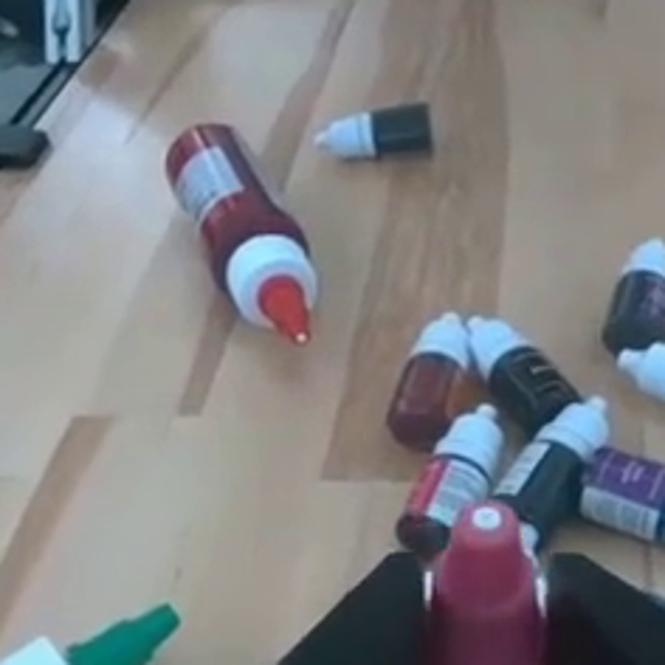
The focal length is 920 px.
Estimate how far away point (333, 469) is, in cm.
26.4
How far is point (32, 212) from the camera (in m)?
0.388
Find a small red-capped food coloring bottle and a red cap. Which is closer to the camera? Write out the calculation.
Small red-capped food coloring bottle: at (255, 238), depth ~ 29.7 cm
Red cap: at (486, 618), depth ~ 9.9 cm
Depths: 9.9 < 29.7
Closer: red cap
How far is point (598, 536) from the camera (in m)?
0.235
